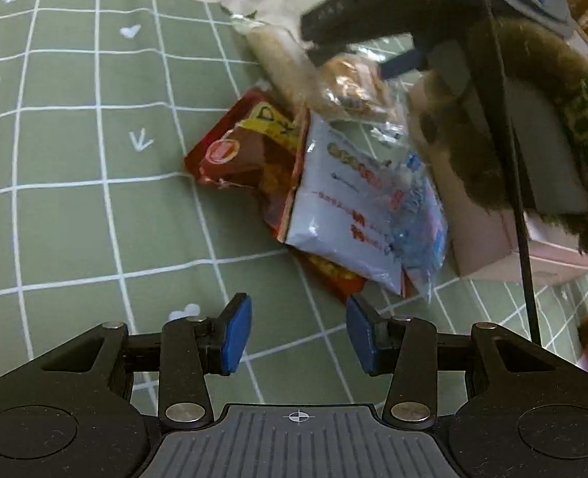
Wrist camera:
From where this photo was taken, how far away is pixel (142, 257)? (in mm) It's 170 mm away.
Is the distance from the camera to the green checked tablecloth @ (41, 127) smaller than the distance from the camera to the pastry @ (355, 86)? yep
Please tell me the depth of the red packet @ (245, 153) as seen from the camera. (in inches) Its depth is about 8.0 in.
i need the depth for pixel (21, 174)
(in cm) Approximately 15.3 cm.
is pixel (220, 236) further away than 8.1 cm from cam yep
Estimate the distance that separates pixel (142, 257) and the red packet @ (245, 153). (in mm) Best guess: 78 mm.
